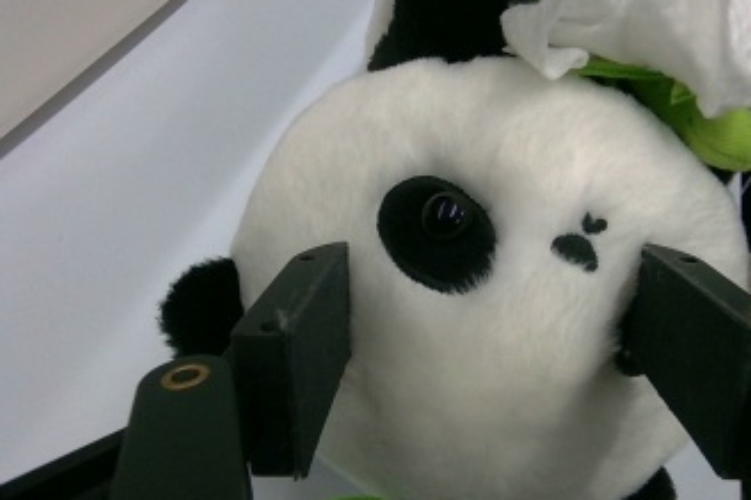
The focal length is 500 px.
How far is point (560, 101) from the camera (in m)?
0.102
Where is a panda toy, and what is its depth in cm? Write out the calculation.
Pixel: (496, 179)
Opposite edges: (363, 487), (632, 98)
Span in the image = sqrt((632 - 363)^2 + (487 - 98)^2) = 473 px
Real span: about 9.5 cm
Distance = focal length * real span / span in the image = 500 * 9.5 / 473 = 10.0 cm
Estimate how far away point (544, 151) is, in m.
0.098
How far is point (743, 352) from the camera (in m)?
0.063
